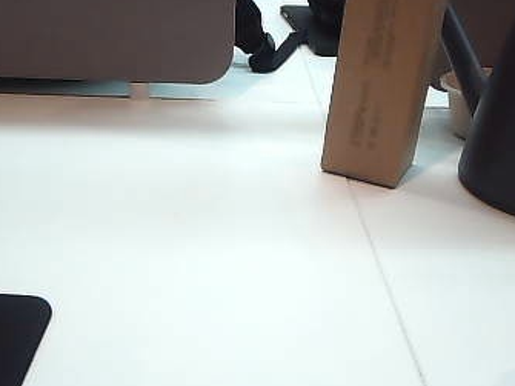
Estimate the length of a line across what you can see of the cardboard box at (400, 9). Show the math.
True size ≈ 7.1 cm
Edge pixels: (348, 2), (442, 16)
Size in pixels = sqrt((442 - 348)^2 + (16 - 2)^2) = 95 px
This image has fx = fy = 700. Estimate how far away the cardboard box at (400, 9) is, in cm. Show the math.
Distance = focal length * true size / size in pixels = 700 * 7.1 / 95 = 52.3 cm
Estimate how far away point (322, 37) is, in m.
1.026
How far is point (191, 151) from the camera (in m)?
0.640
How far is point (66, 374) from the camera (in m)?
0.360
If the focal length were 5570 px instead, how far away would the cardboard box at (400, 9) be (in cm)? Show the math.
Distance = focal length * true size / size in pixels = 5570 * 7.1 / 95 = 416.3 cm
